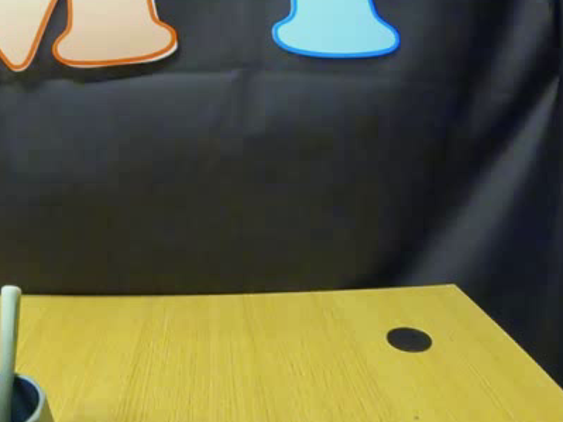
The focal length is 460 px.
The surface at x=174, y=107 is less than 90 cm from camera, true?
a. No
b. Yes

b

Tell me the distance from the viewpoint to the surface at x=363, y=71.
a. 107.6 cm
b. 55.1 cm
c. 14.5 cm
d. 28.2 cm

b

Depth reading at the surface at x=19, y=164?
a. 99.9 cm
b. 50.2 cm
c. 25.2 cm

b

I'm checking: the surface at x=385, y=318 further than 100 cm from the camera?
a. No
b. Yes

a

